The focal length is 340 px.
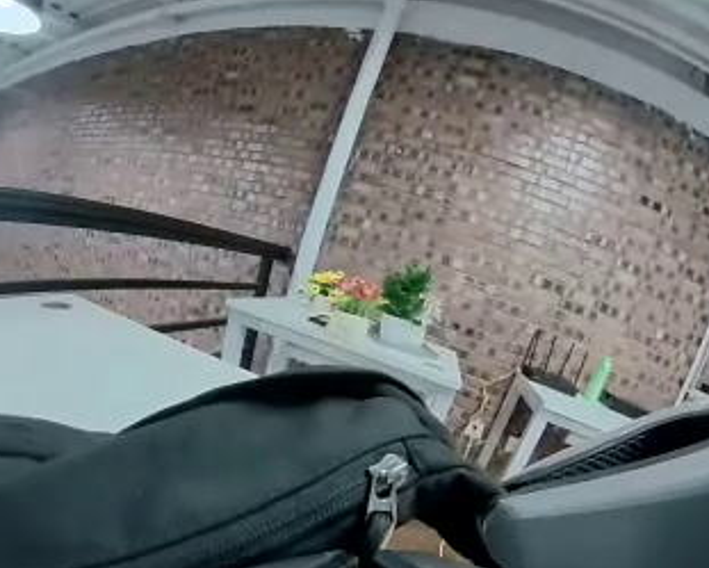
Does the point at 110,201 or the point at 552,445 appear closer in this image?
the point at 552,445

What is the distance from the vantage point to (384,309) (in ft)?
3.798

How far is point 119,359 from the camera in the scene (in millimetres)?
448

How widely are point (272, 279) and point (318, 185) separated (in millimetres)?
591

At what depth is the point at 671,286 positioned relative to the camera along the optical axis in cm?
142.8

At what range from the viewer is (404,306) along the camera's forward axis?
111.0cm

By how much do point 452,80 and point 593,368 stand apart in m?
1.681

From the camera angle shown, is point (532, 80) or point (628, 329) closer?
point (628, 329)

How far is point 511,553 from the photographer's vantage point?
0.074 metres

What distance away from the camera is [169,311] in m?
2.247

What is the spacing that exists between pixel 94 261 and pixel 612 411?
363.4cm

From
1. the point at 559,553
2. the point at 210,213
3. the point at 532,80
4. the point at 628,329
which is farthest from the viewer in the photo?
the point at 210,213

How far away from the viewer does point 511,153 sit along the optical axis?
170.6cm

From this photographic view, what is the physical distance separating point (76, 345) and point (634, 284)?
2.118 meters

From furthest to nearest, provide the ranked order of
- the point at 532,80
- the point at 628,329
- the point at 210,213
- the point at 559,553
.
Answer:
the point at 210,213, the point at 532,80, the point at 628,329, the point at 559,553

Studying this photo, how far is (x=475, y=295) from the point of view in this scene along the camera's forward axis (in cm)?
171.6

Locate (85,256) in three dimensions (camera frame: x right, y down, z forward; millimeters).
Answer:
(-2230, -349, 2555)

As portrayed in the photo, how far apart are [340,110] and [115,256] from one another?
194.6 cm

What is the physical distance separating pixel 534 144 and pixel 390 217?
0.832 m

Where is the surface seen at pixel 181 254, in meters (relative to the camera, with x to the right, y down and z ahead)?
(-1.153, -0.238, 2.243)

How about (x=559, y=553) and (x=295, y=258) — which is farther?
(x=295, y=258)

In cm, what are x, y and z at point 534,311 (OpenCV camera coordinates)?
(90.4, 10.4, 162.6)

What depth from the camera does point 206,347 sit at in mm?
2168
